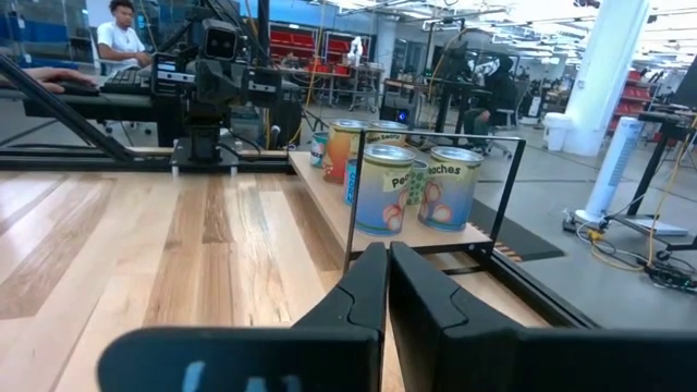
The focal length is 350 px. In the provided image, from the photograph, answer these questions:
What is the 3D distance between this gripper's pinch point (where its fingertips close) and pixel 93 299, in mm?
355

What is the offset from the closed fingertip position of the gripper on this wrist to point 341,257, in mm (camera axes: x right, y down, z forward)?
(-25, 58, 357)

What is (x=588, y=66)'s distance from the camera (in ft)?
13.084

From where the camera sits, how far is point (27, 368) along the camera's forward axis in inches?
10.38

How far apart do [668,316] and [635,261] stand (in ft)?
2.021

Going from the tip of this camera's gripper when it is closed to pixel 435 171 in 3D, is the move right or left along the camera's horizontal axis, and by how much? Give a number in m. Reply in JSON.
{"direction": "right", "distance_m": 0.097}

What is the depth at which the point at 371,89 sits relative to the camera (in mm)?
4477

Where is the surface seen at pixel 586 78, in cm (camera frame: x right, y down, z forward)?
(268.7, -138.0, 401.4)

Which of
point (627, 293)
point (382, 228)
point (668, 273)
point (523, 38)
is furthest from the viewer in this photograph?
point (523, 38)

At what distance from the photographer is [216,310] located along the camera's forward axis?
344mm

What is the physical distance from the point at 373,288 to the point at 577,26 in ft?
17.655

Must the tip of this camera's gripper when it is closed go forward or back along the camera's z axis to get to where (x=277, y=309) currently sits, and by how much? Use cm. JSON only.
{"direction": "forward", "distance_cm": 24.7}

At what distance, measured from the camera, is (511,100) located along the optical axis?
14.278 feet

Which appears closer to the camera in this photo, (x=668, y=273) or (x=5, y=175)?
(x=5, y=175)

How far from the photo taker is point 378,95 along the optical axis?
4469 mm

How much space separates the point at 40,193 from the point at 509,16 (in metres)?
4.962

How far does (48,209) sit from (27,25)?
460.9 centimetres

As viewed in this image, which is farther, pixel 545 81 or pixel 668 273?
pixel 545 81

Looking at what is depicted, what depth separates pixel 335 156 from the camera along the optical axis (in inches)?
22.74

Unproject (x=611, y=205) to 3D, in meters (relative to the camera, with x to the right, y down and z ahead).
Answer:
(2.250, 0.054, 3.038)

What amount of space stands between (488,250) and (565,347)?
45.9 cm

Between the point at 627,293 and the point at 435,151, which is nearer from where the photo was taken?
the point at 435,151

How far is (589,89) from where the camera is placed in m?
4.014

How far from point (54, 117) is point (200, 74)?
311mm

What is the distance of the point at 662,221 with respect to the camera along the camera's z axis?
2.833 meters

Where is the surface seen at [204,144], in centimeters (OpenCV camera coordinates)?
(-29.4, -10.9, 69.8)

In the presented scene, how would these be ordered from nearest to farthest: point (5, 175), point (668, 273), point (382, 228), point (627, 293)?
1. point (382, 228)
2. point (5, 175)
3. point (627, 293)
4. point (668, 273)
